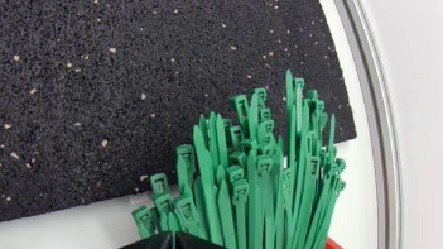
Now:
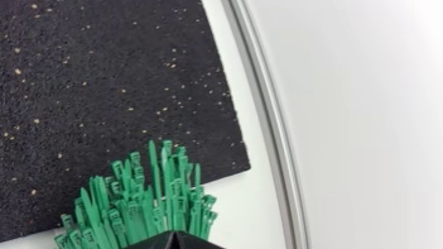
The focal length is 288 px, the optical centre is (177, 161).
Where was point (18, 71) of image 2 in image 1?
out of view
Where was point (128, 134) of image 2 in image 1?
[230, 78]
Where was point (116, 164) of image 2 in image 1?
[240, 100]
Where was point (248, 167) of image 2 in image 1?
[354, 135]
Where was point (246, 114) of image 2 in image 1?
[350, 74]
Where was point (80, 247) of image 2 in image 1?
[174, 223]
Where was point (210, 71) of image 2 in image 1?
[313, 20]
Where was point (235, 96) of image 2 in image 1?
[339, 52]
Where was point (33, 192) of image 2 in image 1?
[104, 143]
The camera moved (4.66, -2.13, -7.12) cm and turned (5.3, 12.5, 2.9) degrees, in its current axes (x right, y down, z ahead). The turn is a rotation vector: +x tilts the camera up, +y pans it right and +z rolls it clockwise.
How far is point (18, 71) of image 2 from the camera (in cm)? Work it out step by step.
In image 1: out of view, so can't triangulate
Estimated depth ≈ 25.8 cm
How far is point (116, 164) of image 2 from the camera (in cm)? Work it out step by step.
In image 1: (240, 100)
Lens distortion: small
Without the rotation = (240, 100) rotated by (-5.3, -12.5, -2.9) degrees = (173, 127)
Shift in x = 173 - 116 = 57 px
Pixels from centre = 173 - 177 = -4 px
Depth = (focal length * move right - pixels from centre * move ahead) / shift = (288 * 4.66 - (-4) * (-7.12)) / 57 = (1342.08 - 28.48) / 57 = 1313.6 / 57 = 23.0 cm
